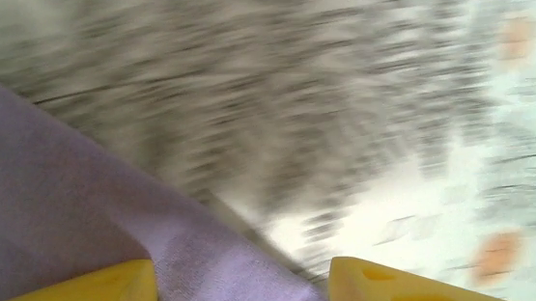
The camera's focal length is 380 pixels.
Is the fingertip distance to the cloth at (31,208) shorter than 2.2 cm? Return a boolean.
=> false
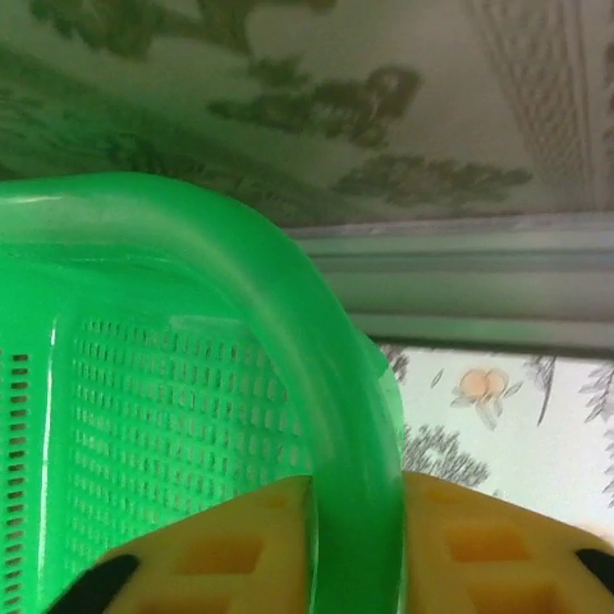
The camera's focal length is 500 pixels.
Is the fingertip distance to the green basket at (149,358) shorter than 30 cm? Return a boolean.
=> true
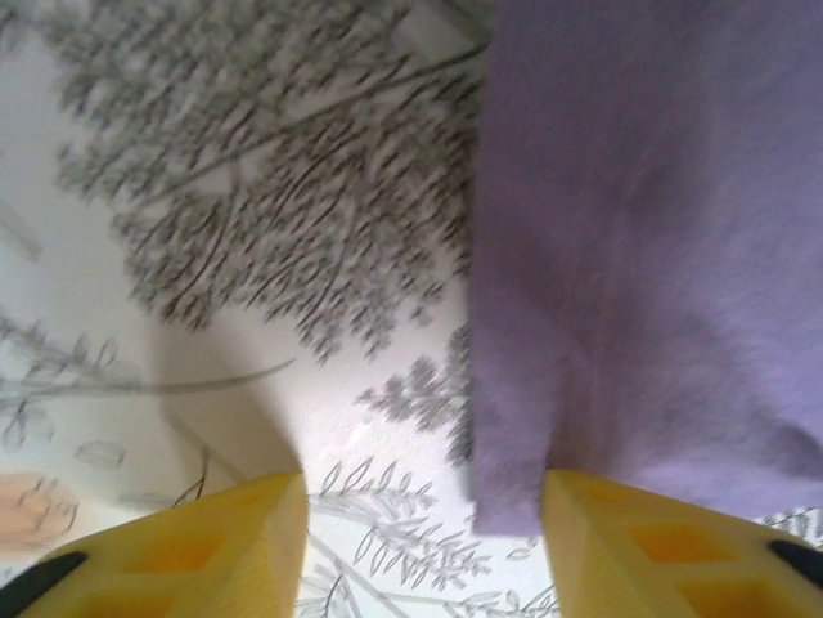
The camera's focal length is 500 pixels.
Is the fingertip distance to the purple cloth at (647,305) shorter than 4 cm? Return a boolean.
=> false
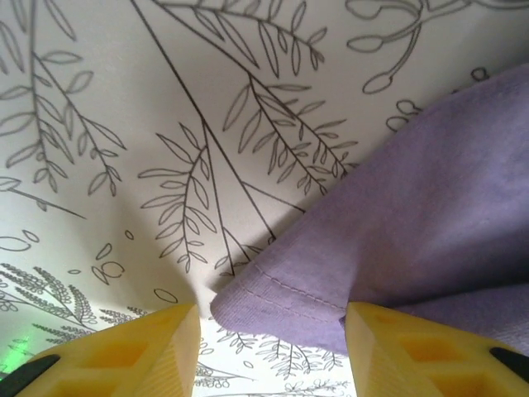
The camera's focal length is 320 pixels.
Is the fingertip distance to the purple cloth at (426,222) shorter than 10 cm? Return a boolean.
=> true
